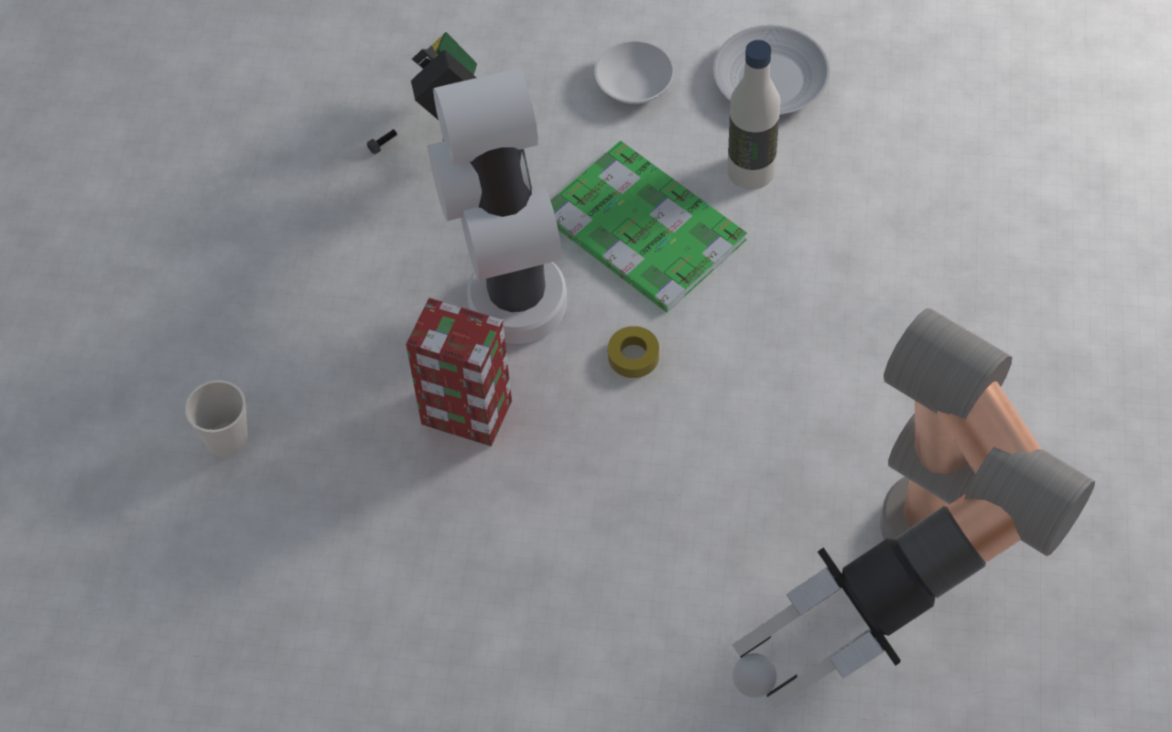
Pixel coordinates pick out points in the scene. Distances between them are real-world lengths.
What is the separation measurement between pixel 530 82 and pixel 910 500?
0.795 meters

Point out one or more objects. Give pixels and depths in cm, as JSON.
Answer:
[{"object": "bowl", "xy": [634, 71], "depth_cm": 270.7}, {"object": "plate", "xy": [788, 64], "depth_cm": 270.6}]

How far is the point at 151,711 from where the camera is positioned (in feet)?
7.419

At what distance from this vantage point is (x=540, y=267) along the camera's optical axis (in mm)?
2436

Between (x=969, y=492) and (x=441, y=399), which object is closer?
(x=969, y=492)

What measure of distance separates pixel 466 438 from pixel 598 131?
475 mm

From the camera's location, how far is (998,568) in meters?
2.321

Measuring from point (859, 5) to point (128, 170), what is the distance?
0.975 m

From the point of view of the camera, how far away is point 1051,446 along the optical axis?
2.400m

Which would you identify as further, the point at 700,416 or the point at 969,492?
the point at 700,416

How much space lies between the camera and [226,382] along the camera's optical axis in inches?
94.07

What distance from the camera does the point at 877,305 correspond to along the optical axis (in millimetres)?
2510

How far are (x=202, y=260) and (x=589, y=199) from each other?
0.482 meters

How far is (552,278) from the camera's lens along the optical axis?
2.502m

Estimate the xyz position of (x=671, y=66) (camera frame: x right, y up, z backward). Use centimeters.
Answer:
(11.0, 38.4, -267.9)

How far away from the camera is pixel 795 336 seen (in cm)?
249.0

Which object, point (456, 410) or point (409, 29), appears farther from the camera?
point (409, 29)

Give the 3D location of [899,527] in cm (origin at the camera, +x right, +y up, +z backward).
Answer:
(34.7, -17.9, -231.2)
